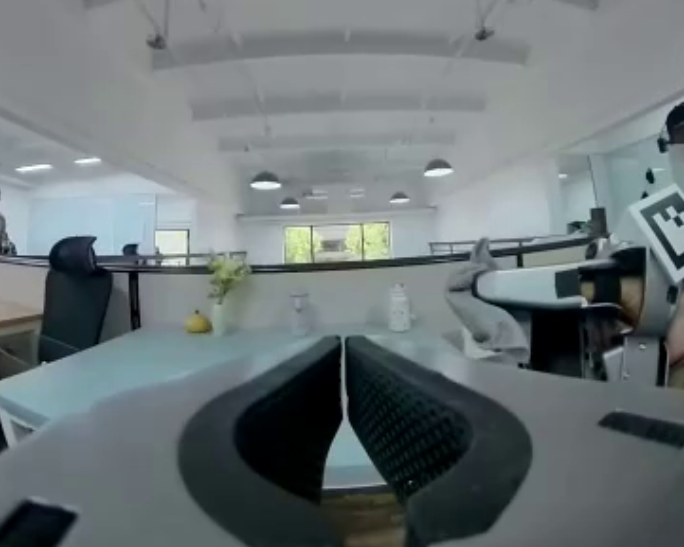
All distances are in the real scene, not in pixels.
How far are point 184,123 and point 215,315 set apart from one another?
4501mm

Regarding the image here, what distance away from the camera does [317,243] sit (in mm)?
5853

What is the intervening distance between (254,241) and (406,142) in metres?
3.853

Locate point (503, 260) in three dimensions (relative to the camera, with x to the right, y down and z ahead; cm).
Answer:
(74.2, -3.4, 124.1)

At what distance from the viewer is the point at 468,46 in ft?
9.512

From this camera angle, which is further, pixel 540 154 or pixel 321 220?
pixel 321 220

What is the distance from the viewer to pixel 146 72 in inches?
108.61

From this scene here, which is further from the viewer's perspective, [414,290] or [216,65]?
[216,65]

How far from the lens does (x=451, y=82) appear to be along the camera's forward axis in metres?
3.765

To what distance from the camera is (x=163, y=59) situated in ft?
8.880

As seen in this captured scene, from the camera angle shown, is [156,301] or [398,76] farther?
[398,76]

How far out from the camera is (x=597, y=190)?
3799 millimetres

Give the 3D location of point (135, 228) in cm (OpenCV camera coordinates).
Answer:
(-384.8, -66.4, 460.9)

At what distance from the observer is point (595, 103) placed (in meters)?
2.389

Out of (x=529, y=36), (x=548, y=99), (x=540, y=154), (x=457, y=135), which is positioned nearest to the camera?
(x=529, y=36)

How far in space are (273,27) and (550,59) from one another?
393.7cm

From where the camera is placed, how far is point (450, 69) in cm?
321.5

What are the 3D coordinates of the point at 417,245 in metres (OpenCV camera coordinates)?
(1.603, -0.566, 5.957)

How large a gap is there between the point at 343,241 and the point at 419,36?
13.030ft

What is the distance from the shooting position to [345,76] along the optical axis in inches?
142.93

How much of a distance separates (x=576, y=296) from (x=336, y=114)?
17.234 ft

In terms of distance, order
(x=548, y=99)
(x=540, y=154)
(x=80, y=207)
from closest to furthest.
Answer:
1. (x=548, y=99)
2. (x=540, y=154)
3. (x=80, y=207)

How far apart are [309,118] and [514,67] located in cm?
362.3
